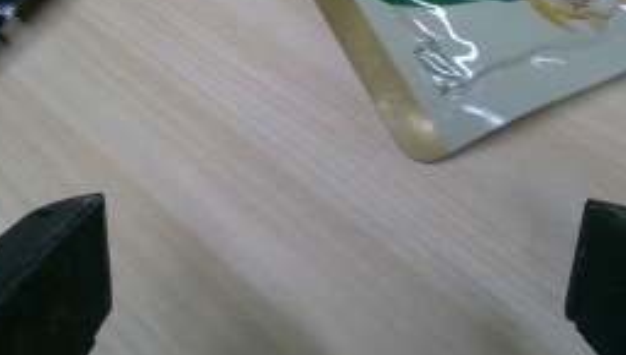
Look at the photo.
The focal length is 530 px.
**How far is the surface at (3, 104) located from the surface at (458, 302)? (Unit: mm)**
137 mm

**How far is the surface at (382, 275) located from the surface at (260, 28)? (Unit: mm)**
81 mm

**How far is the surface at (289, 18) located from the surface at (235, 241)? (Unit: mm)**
70 mm

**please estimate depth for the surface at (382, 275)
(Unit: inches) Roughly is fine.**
5 in

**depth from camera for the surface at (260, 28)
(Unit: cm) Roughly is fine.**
16 cm

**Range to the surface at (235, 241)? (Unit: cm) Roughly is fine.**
13 cm

